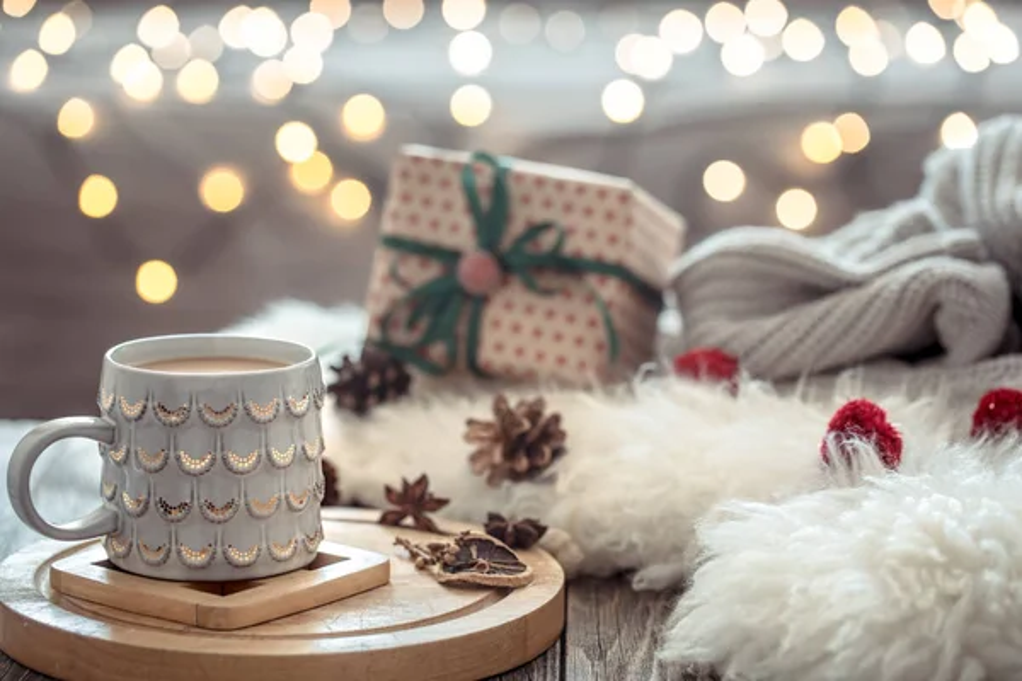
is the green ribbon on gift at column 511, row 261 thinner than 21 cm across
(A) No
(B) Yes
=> (B) Yes
